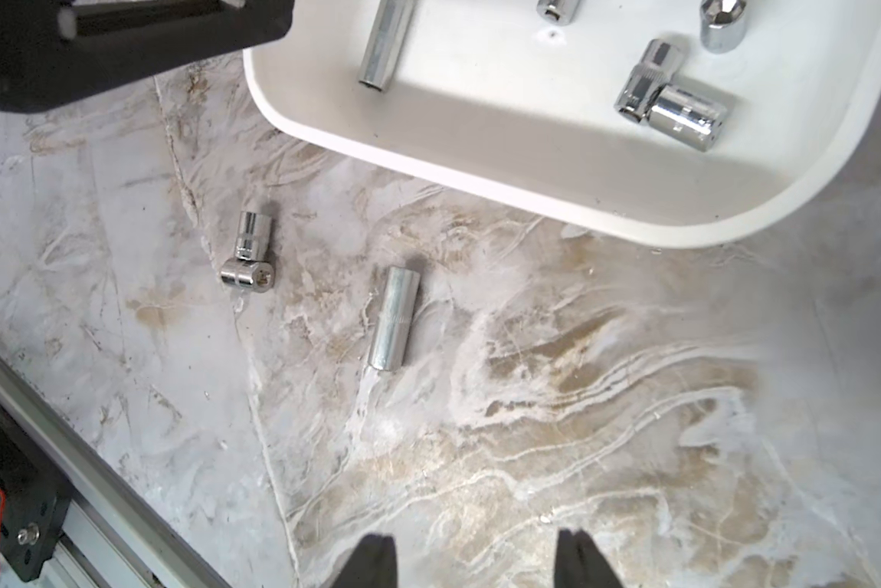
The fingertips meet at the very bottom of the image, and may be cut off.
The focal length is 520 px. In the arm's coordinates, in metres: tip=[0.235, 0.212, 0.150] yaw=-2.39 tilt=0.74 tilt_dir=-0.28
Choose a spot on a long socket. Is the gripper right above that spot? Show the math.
Long socket: at (394, 319)
Spot straight below the gripper: (618, 443)
Gap right in the image: about -0.111 m
Gap up in the image: about 0.050 m
Image right, in the arm's axes = (cos(yaw), sin(yaw)) = (cos(-2.39), sin(-2.39)) = (-0.731, -0.683)
Image up, in the arm's axes = (-sin(yaw), cos(yaw)) = (0.683, -0.731)
Move = gap right * image right + gap up * image up = -0.111 * (-0.731, -0.683) + 0.050 * (0.683, -0.731) = (0.115, 0.039) m
Target = tip + move = (0.235, 0.212) + (0.115, 0.039) = (0.350, 0.251) m
Distance to move = sqrt(0.115^2 + 0.039^2) = 0.121 m
Lined up (within 0.02 m)? 0.121 >= 0.02, so no
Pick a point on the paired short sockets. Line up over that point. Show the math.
Paired short sockets: at (247, 262)
Spot straight below the gripper: (618, 443)
Gap right in the image: about -0.205 m
Gap up in the image: about 0.081 m
Image right, in the arm's axes = (cos(yaw), sin(yaw)) = (cos(-2.39), sin(-2.39)) = (-0.731, -0.683)
Image up, in the arm's axes = (-sin(yaw), cos(yaw)) = (0.683, -0.731)
Move = gap right * image right + gap up * image up = -0.205 * (-0.731, -0.683) + 0.081 * (0.683, -0.731) = (0.205, 0.081) m
Target = tip + move = (0.235, 0.212) + (0.205, 0.081) = (0.440, 0.293) m
Distance to move = sqrt(0.205^2 + 0.081^2) = 0.220 m
Lined up before moving (within 0.02 m)? 0.220 >= 0.02, so no
